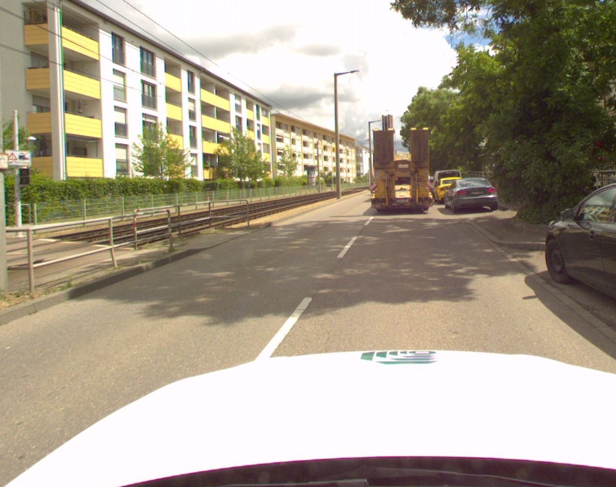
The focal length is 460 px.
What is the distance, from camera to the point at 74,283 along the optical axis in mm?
7446

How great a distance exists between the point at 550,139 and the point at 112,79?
3439 cm

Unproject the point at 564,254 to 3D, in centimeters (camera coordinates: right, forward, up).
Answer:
(340, 575, -17)

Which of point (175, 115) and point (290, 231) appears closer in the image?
point (290, 231)

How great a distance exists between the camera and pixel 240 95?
60741 mm

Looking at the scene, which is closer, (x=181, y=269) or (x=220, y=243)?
(x=181, y=269)

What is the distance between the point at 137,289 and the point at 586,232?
6.04m

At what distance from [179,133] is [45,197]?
71.3 feet

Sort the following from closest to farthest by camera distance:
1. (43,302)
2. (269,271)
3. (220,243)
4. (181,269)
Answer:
(43,302) → (269,271) → (181,269) → (220,243)

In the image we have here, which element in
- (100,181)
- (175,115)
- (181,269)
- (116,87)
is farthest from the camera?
(175,115)

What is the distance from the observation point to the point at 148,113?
40.6 m

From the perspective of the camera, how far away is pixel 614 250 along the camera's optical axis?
4.37 metres

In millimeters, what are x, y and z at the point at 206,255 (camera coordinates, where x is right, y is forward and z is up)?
(-1955, 10109, -195)

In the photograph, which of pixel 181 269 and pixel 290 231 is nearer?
pixel 181 269

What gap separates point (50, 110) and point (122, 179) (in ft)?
18.6

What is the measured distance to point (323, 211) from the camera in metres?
21.9

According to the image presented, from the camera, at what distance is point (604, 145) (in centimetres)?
1044

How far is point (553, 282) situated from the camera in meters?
6.01

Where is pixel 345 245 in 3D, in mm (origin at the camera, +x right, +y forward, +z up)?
(898, 10468, -40)

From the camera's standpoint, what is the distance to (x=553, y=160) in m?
10.4

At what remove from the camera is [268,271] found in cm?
814

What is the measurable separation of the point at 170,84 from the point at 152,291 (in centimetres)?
4124

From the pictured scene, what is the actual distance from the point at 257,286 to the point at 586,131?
800 centimetres
